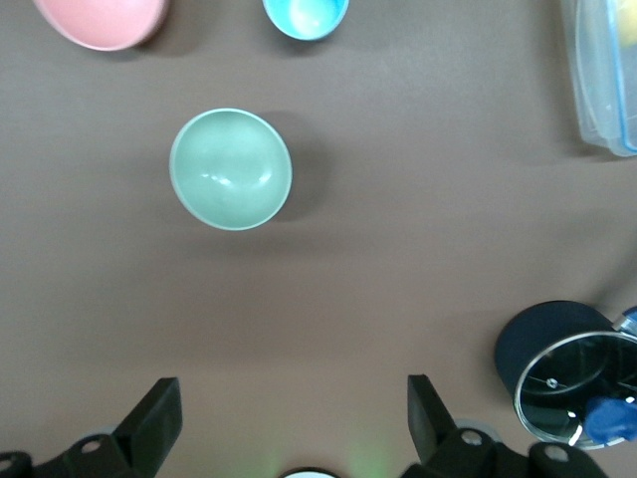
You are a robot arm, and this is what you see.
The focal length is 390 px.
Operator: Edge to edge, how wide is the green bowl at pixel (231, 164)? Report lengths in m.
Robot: About 0.135 m.
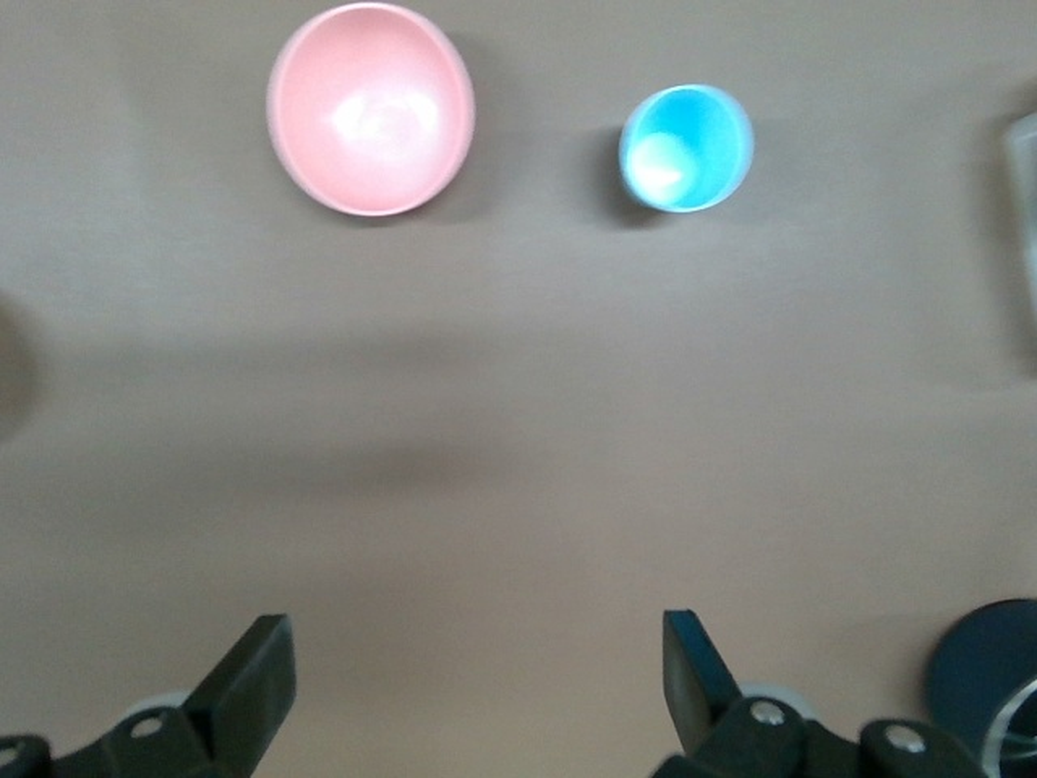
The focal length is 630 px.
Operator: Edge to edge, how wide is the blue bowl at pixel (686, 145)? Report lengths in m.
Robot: About 0.084 m.
